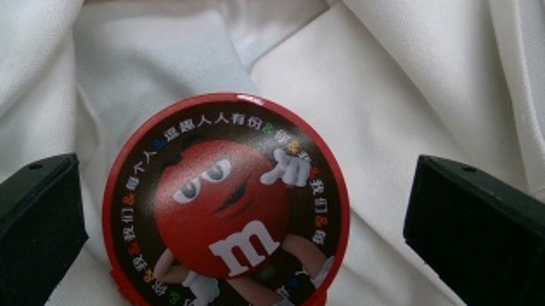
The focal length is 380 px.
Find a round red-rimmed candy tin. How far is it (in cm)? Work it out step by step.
Pixel: (227, 210)
Endpoints: (102, 216), (348, 216)
Size in the image = 348 - 102 = 246 px
Actual size ≈ 6.4 cm
Depth = focal length * actual size / size in the image = 380 * 6.4 / 246 = 9.9 cm
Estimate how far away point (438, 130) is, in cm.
17.3
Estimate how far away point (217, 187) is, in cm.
9.6
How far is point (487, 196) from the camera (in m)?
0.08
